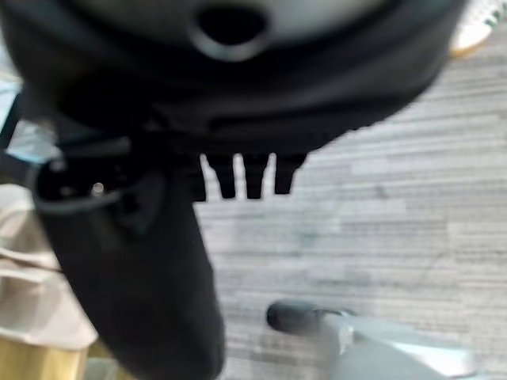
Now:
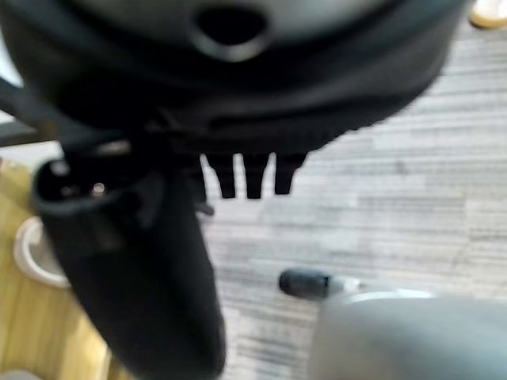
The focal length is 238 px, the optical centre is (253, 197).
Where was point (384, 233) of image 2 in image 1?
[370, 259]
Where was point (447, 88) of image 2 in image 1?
[419, 114]
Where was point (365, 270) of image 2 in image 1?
[354, 299]
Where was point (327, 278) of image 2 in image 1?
[317, 310]
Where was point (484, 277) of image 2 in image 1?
[474, 301]
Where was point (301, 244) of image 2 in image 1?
[287, 274]
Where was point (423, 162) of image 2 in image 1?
[402, 186]
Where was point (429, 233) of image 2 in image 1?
[415, 258]
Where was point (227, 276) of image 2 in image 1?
hidden
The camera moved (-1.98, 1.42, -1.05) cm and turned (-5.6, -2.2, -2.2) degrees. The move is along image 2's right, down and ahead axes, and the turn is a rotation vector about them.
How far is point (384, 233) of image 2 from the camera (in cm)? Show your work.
Match in image 1: (370, 259)
Lens distortion: small
Without the rotation = (370, 259) rotated by (5.6, 2.2, 2.2) degrees = (377, 240)
Disparity in x = 377 - 384 = -7 px, too small to triangulate
Estimated depth ≈ 52.2 cm
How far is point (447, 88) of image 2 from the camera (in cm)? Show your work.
Match in image 1: (419, 114)
Lens distortion: small
Without the rotation = (419, 114) rotated by (5.6, 2.2, 2.2) degrees = (444, 91)
Disparity in x = 444 - 447 = -3 px, too small to triangulate
Estimated depth ≈ 55.0 cm
